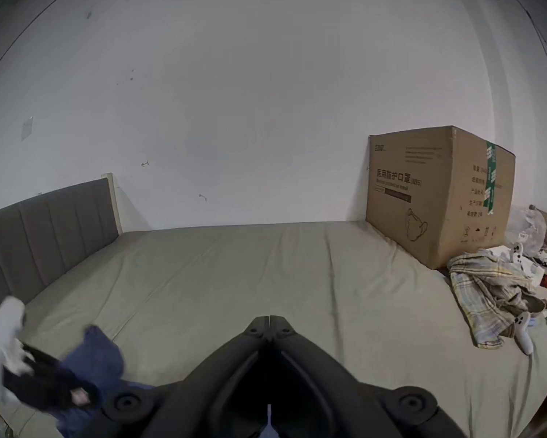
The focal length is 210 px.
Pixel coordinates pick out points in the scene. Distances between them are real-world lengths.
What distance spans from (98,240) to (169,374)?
3.102 ft

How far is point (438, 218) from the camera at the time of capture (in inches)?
22.08

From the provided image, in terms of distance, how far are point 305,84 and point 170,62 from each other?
75.2 centimetres

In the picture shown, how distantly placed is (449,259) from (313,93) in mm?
984

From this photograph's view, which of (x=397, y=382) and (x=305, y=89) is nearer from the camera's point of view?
(x=397, y=382)

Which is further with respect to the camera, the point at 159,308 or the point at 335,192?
the point at 335,192

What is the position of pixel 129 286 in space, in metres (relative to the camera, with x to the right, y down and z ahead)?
(-0.454, 0.205, 0.522)

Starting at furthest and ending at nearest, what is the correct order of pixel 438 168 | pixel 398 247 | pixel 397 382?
1. pixel 398 247
2. pixel 438 168
3. pixel 397 382

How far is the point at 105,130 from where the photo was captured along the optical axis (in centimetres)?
90.5

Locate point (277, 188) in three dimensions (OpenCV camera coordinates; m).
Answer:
(0.022, -0.163, 1.087)

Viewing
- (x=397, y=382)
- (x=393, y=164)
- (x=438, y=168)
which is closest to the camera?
(x=397, y=382)

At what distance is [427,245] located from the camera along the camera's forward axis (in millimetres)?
619

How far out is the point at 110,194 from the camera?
96.9 cm

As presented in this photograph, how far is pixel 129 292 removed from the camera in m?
0.49

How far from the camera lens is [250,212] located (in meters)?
1.11

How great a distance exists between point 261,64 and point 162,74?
54.3cm

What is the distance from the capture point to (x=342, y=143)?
103.9cm

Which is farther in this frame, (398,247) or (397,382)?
(398,247)

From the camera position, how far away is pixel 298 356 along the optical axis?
0.224 feet

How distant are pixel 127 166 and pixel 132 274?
72.6cm

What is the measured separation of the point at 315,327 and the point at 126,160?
1.25 meters

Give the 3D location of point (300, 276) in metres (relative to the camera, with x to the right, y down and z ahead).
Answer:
(0.080, 0.169, 0.596)

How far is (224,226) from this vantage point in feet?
3.61
